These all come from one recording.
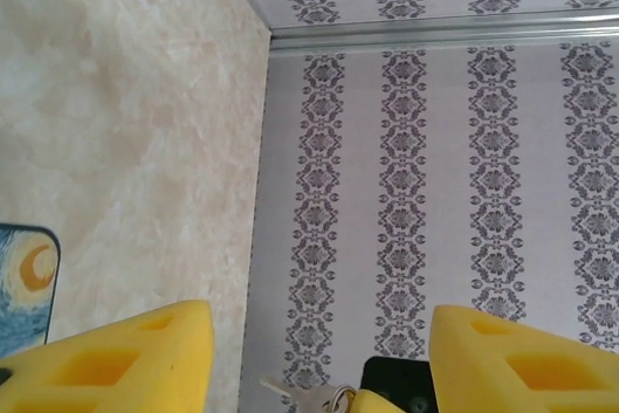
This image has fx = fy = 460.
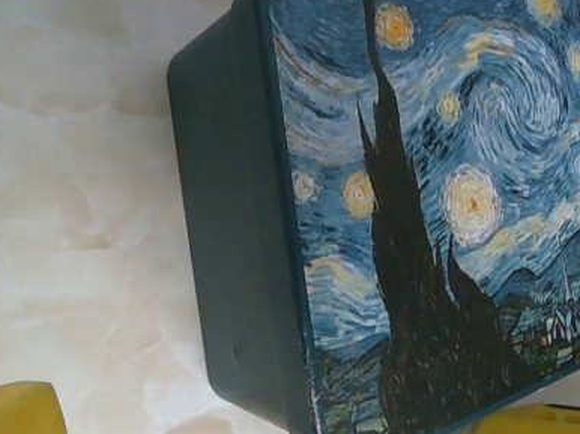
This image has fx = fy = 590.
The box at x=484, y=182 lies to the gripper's right.
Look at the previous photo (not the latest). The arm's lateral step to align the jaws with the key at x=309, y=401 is 4 millimetres to the left.
